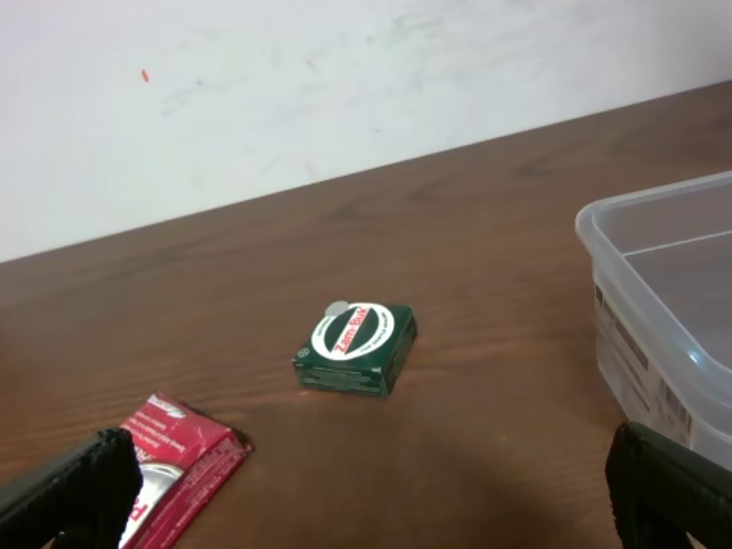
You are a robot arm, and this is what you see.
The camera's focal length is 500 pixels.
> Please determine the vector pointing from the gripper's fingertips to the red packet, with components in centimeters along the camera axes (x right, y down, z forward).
-9.2, 6.1, 17.5
